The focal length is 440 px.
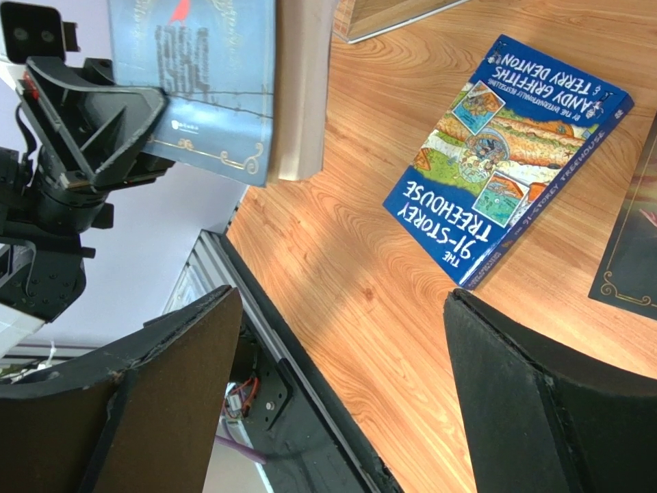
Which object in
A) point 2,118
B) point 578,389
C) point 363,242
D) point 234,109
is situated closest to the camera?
point 578,389

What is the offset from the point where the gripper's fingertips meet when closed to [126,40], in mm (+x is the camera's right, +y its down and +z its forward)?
(-122, -138, 112)

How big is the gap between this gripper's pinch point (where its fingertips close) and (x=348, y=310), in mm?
373

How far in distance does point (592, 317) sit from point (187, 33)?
33.2 cm

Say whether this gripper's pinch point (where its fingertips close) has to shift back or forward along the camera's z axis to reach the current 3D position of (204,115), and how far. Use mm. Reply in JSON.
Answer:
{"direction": "forward", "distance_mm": 100}

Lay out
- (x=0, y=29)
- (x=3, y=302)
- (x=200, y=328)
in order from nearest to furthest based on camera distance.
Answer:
1. (x=200, y=328)
2. (x=0, y=29)
3. (x=3, y=302)

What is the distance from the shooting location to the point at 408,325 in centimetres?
45.0

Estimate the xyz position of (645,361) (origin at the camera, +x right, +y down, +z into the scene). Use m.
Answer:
(0.217, 0.079, 0.294)

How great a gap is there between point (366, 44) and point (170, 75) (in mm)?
408

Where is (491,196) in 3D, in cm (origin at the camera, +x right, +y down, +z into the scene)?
(14.2, -4.4, 38.1)

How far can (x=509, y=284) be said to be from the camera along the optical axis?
37.8cm

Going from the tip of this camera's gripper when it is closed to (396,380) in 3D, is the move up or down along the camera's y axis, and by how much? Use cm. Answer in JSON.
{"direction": "down", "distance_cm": 11.9}

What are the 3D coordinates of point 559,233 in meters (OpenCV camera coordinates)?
(0.189, -0.010, 0.354)

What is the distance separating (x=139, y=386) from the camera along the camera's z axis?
0.082m

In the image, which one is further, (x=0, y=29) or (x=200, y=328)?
(x=0, y=29)

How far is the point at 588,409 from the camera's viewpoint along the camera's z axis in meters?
0.060

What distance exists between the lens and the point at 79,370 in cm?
8.0

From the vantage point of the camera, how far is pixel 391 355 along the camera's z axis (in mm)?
458

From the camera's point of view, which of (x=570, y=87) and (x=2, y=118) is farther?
(x=2, y=118)

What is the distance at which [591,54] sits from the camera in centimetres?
36.3

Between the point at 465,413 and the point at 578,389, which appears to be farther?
the point at 465,413

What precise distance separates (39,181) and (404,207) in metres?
0.321

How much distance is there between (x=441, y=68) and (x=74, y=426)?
503mm

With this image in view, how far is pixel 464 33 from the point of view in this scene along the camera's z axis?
0.470 metres

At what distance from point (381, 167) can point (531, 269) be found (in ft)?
0.727

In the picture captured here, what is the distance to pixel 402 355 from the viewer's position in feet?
1.471

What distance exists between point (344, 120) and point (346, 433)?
39.2 centimetres
